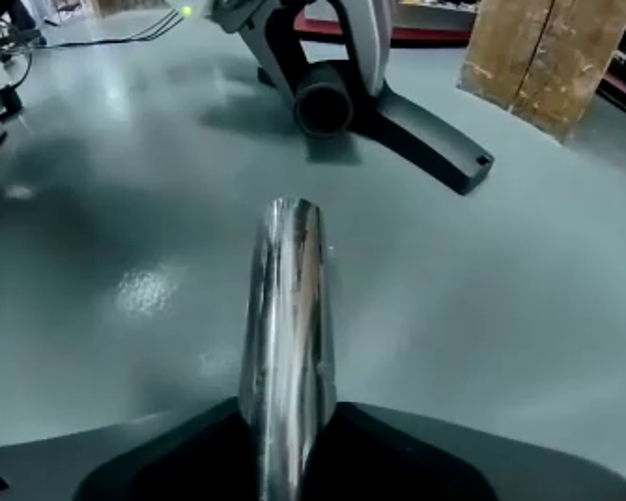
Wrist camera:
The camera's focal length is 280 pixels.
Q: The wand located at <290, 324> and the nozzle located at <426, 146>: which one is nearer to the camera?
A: wand
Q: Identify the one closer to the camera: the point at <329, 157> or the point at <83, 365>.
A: point at <83, 365>
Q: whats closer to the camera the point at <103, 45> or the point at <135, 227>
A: point at <135, 227>
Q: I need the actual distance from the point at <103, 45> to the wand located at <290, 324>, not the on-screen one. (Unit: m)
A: 0.830
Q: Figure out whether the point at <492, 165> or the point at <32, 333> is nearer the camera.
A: point at <32, 333>
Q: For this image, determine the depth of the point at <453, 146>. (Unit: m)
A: 0.198
